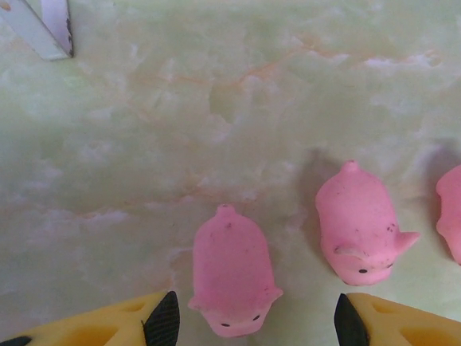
What's the lateral misalignment of the white shelf leg relative to the jaws, in millimeters?
89mm to the left

How far does the TCP still need to travel forward to reach the level of the small pink plastic pig located at 236,290, in millimeters?
10mm

How far should the fingers shift up or down, in the wrist frame, to be in line with the small pink plastic pig located at 236,290, in millimeters?
11mm down

